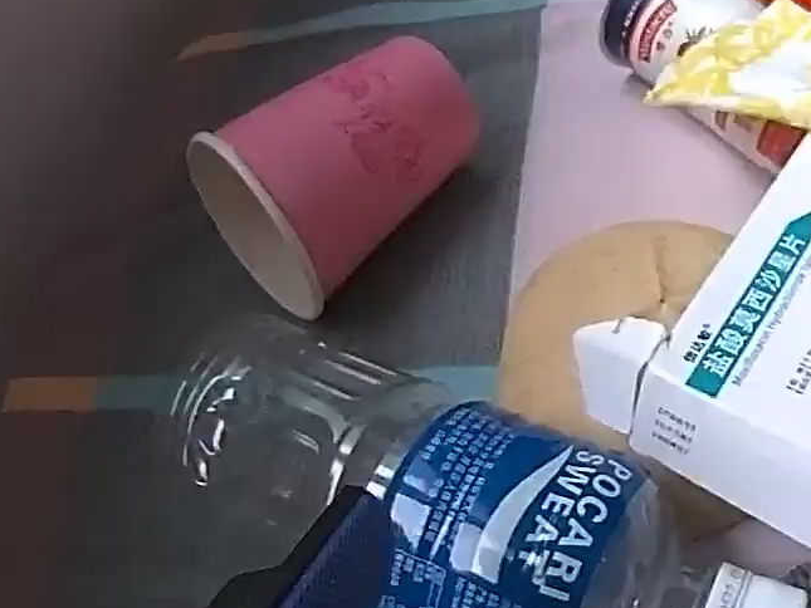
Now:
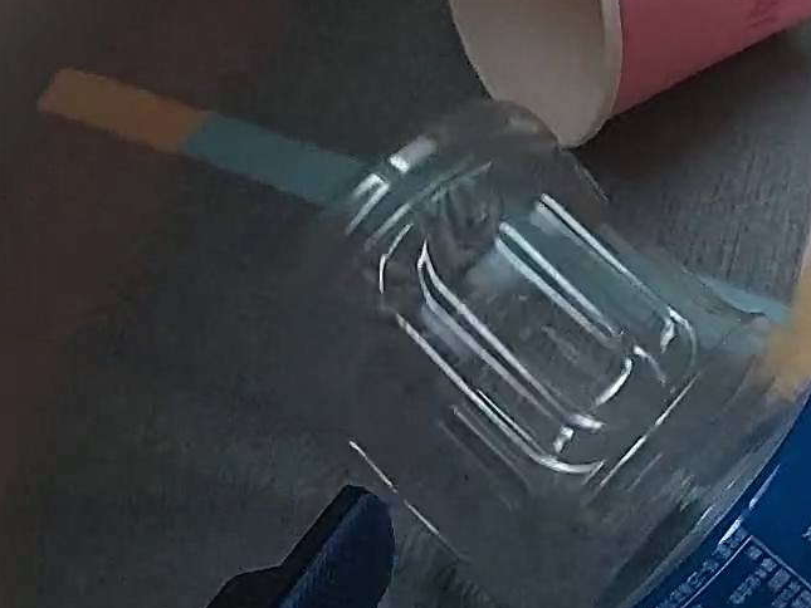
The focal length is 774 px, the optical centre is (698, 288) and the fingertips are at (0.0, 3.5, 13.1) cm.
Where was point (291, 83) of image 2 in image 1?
[151, 340]
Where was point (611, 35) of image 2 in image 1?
[292, 245]
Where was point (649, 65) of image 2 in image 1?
[340, 249]
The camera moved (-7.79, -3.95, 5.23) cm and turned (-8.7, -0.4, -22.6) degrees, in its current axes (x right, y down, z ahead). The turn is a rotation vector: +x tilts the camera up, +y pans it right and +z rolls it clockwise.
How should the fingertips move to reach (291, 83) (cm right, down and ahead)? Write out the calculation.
Match in image 1: (151, 340)
Lens distortion: too large to triangulate
Estimated depth ≈ 17.3 cm
Right of the camera ≈ -10.4 cm
Down from the camera ≈ -5.2 cm
Offset = (right, down, depth) - fingertips = (-10.4, -5.2, 17.3) - (0.0, 3.5, 13.1) = (-10.4, -8.7, 4.2) cm
Between the fingers? no
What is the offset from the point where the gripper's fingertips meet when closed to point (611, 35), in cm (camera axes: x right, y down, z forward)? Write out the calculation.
Match in image 1: (292, 245)
Lens distortion: too large to triangulate
Estimated depth ≈ 13.6 cm
Right of the camera ≈ -1.6 cm
Down from the camera ≈ -4.6 cm
Offset = (right, down, depth) - fingertips = (-1.6, -4.6, 13.6) - (0.0, 3.5, 13.1) = (-1.6, -8.1, 0.5) cm
Between the fingers? no
